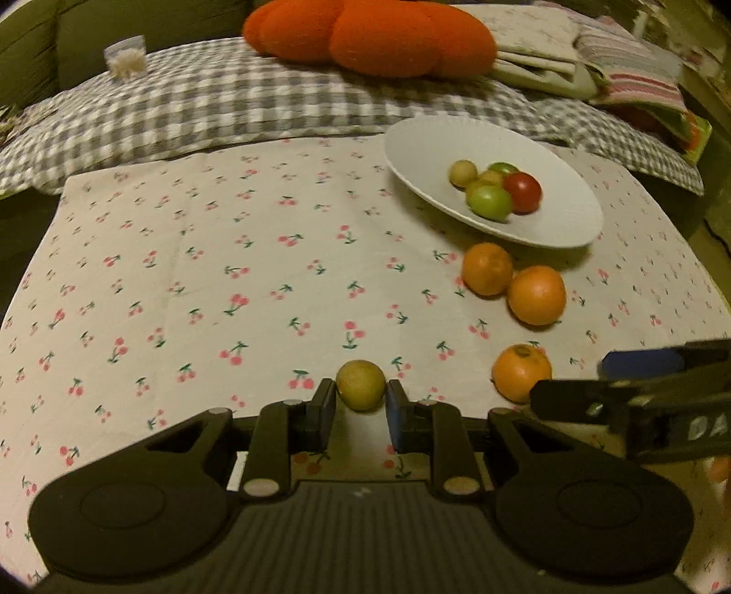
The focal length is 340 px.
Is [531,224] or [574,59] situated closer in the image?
[531,224]

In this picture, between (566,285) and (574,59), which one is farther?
(574,59)

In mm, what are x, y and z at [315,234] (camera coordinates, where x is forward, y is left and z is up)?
(249, 33, 55)

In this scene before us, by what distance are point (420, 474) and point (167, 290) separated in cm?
19.8

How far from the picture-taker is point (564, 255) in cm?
26.1

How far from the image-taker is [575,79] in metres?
0.441

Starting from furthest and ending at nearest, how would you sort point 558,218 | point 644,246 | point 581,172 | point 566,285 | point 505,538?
1. point 581,172
2. point 644,246
3. point 558,218
4. point 566,285
5. point 505,538

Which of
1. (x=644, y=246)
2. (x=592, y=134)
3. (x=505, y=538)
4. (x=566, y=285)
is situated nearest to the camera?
(x=505, y=538)

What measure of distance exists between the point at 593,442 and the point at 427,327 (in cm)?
13.3

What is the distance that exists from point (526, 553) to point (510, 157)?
37.2 cm

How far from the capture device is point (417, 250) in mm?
248

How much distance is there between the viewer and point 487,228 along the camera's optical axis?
0.682 feet

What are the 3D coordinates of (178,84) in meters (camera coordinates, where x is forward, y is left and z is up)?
(0.300, 0.219, 0.268)

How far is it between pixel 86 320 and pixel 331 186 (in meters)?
0.227

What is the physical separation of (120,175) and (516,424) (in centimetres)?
40.8

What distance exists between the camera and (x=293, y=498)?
0.058 meters

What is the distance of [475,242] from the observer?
260mm

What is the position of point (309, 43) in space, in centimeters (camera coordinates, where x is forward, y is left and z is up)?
(29.9, 5.8, 30.0)

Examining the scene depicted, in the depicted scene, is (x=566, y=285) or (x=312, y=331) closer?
(x=312, y=331)

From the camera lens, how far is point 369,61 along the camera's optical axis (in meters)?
0.304

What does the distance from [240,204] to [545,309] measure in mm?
249

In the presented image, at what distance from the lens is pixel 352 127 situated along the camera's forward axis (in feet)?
1.101

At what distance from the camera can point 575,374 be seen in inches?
7.57
